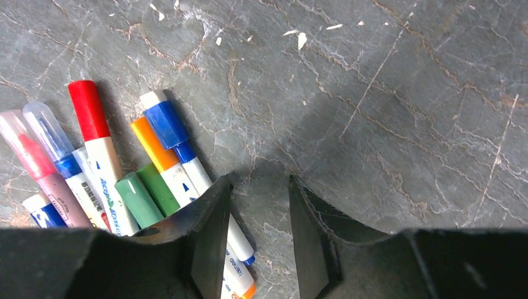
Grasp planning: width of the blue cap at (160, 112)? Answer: ~14 millimeters
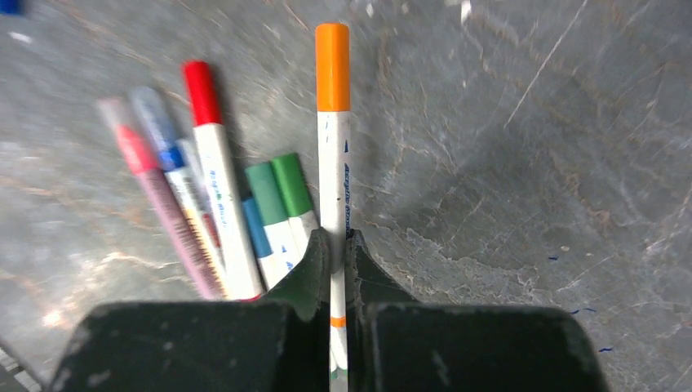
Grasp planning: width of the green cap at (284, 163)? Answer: ~13 millimeters
